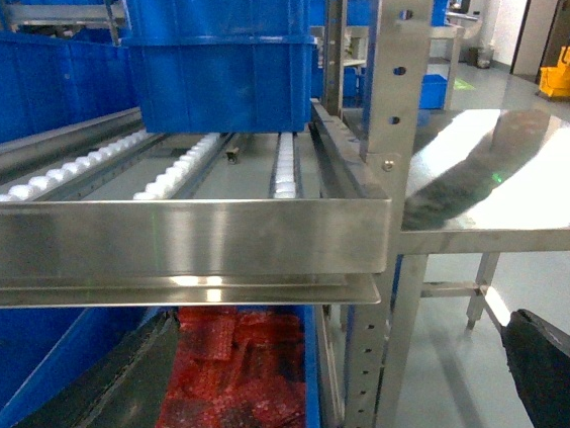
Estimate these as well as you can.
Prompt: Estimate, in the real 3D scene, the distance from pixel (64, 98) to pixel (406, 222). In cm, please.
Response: 67.0 cm.

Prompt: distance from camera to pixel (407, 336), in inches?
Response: 25.5 in.

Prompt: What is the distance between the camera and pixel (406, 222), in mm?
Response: 558 mm.

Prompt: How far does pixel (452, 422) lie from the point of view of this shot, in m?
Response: 1.110 m.

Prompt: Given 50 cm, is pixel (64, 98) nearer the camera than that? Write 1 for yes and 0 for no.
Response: 0

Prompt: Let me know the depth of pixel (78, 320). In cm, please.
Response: 85.1 cm.

